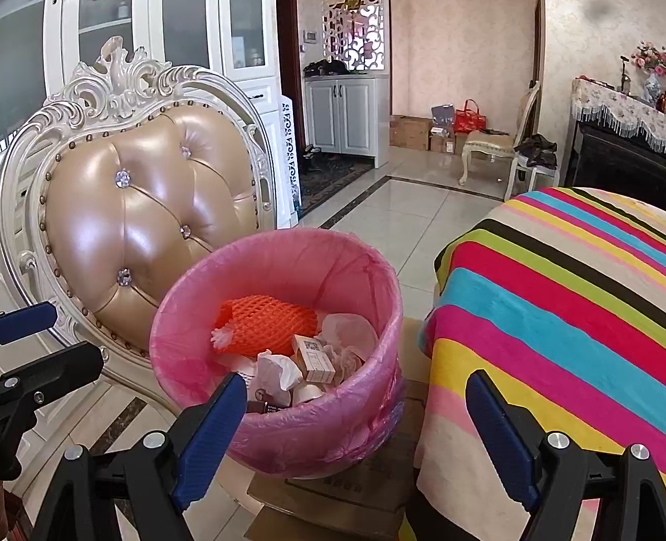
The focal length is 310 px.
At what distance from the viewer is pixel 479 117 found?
318.2 centimetres

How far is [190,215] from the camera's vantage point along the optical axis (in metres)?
0.451

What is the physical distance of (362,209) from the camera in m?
2.293

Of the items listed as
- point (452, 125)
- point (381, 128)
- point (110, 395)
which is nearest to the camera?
point (110, 395)

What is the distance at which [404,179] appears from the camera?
9.269 feet

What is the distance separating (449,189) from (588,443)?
2.710 metres

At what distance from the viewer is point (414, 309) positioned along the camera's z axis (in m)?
1.397

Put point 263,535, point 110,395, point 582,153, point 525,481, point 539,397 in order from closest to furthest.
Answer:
point 525,481, point 539,397, point 263,535, point 110,395, point 582,153

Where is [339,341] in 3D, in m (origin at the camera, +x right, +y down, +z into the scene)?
(0.007, 0.081, 0.355)

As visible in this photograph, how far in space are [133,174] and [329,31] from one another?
134.64 inches

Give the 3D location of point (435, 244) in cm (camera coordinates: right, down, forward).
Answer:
(61.5, -16.2, 183.8)

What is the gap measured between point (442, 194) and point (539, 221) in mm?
2217

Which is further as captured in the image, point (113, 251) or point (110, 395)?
point (110, 395)

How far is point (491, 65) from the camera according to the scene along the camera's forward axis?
9.361 feet

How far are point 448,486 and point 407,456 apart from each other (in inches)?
8.11

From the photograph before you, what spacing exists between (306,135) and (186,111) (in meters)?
3.033

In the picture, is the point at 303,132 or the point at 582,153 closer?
the point at 582,153

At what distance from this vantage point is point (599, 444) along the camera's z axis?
0.492 feet

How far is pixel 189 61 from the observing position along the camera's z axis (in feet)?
3.441

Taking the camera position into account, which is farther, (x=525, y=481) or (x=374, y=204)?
(x=374, y=204)

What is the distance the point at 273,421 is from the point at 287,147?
1.986 meters

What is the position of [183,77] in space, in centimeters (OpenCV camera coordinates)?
(-27.7, -35.4, 44.8)

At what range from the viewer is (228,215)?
51.6cm
